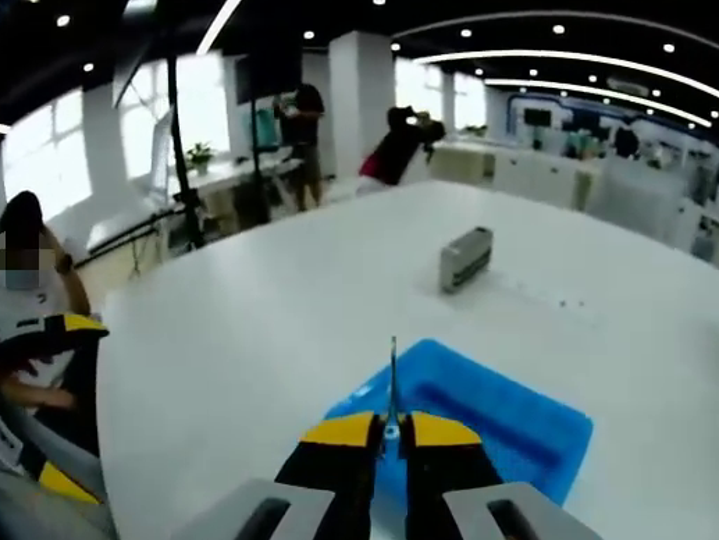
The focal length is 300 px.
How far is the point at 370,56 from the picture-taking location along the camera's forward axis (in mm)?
3001

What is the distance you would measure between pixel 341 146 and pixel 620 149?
4.385m

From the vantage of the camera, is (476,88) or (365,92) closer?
(365,92)

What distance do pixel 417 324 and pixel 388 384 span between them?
0.135 m

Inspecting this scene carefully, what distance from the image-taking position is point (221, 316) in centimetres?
40.0

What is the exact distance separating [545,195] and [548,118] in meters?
2.626

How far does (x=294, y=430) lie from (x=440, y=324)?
8.47 inches

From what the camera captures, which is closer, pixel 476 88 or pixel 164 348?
pixel 164 348

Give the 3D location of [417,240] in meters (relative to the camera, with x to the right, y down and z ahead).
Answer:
(0.119, -0.061, 0.593)

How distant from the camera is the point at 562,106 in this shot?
12.006ft

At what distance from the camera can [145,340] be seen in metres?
0.352

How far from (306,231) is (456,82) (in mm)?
5726

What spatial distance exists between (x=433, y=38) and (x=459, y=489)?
5.112 metres

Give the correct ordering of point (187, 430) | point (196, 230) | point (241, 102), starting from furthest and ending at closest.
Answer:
point (241, 102) > point (196, 230) > point (187, 430)

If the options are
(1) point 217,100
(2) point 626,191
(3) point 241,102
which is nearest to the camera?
(2) point 626,191

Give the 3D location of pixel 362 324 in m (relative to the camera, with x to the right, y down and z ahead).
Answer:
(0.003, 0.069, 0.367)

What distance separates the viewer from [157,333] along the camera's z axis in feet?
1.205

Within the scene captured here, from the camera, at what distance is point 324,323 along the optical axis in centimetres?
37.6

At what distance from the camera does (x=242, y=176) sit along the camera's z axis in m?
1.820

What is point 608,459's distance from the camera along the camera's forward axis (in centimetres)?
14.7

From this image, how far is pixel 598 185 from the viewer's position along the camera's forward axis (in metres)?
1.021

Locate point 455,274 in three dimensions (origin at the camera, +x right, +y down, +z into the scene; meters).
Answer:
(0.133, 0.007, 0.395)

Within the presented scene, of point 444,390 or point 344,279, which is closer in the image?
point 444,390
